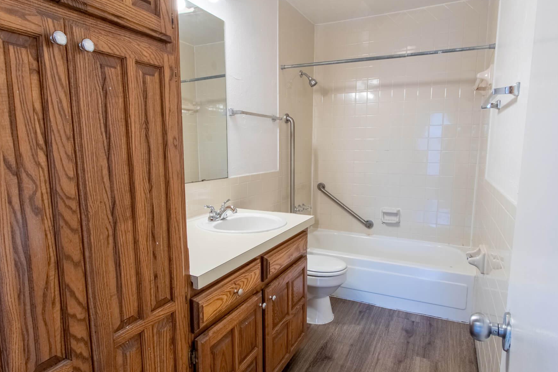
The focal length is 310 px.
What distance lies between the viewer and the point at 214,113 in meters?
1.92

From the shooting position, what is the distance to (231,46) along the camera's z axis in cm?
201

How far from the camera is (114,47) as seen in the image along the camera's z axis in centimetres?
74

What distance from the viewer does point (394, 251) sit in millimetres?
3054

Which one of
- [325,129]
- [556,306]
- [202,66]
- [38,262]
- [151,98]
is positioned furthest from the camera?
[325,129]

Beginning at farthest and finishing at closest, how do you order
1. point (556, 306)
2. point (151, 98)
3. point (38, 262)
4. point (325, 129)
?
point (325, 129)
point (151, 98)
point (38, 262)
point (556, 306)

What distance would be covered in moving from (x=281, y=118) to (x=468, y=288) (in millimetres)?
1914

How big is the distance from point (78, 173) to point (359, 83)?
290 centimetres

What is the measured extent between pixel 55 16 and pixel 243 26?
1.68 meters

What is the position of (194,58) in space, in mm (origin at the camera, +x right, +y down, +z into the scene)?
(-465, -701, 1737)

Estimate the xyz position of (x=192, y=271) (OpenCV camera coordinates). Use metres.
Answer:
(-0.28, 0.28, 1.02)

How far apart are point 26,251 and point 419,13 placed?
10.6 ft

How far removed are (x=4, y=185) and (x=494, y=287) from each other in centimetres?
174

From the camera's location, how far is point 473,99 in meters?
2.68

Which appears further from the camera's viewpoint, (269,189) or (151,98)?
(269,189)

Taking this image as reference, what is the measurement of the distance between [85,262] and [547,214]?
88 centimetres

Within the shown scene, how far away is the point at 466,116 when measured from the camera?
2.70 metres

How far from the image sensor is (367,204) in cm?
319

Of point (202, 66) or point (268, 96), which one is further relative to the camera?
point (268, 96)

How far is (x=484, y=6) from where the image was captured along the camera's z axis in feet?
8.42

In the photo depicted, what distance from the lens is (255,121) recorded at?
2.29 meters

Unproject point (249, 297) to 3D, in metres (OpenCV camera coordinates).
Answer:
(-0.12, 0.46, 1.30)
